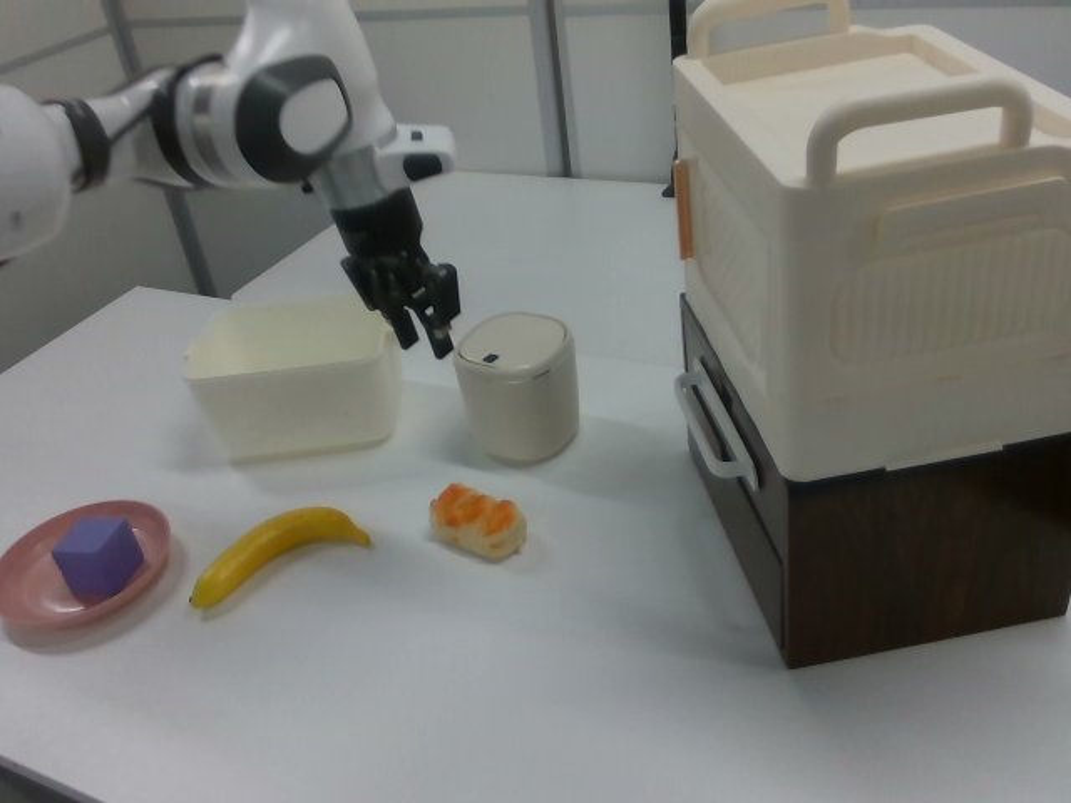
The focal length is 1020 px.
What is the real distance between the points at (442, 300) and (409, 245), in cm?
5.8
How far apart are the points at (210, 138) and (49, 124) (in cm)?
15.8
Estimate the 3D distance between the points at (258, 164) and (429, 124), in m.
0.199
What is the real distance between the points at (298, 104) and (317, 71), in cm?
3.5
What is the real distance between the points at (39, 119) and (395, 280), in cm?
37.4
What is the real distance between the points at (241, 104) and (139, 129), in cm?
10.6
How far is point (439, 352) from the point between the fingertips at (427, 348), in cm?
3.3
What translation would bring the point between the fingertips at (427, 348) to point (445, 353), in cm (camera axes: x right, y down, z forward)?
2.1, 0.6, -3.0
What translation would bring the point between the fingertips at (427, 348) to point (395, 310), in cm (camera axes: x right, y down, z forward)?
-3.0, -3.7, -0.9
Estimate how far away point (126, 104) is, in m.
0.783
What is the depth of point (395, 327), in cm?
100.2
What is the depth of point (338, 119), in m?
0.792
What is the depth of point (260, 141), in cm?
74.7
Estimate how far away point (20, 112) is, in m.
0.589
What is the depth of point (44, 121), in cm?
60.4
